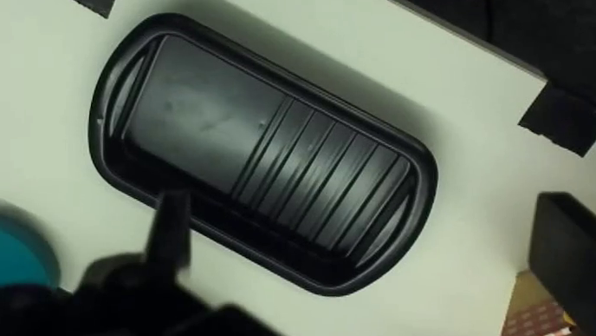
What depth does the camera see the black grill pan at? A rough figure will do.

19 inches

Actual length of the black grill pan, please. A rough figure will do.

10 inches

